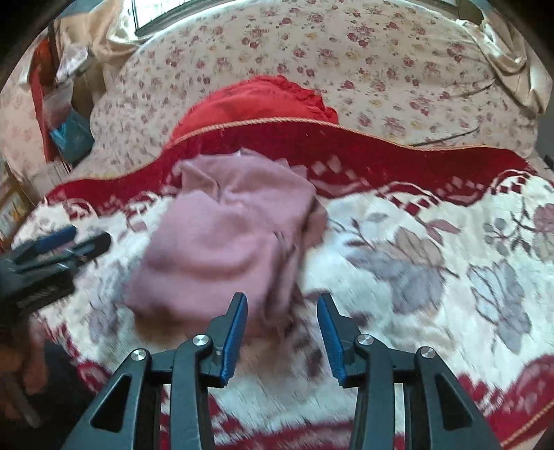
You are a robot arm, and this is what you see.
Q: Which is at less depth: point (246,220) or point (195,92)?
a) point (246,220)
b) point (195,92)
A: a) point (246,220)
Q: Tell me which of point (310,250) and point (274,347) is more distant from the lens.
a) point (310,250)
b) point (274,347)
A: a) point (310,250)
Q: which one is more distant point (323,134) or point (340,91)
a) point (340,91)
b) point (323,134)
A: a) point (340,91)
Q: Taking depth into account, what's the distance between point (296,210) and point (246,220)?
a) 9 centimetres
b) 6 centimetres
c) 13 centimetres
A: b) 6 centimetres
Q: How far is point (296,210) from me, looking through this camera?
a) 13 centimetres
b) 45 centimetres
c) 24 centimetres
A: c) 24 centimetres
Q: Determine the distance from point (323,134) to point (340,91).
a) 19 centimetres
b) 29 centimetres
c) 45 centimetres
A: a) 19 centimetres
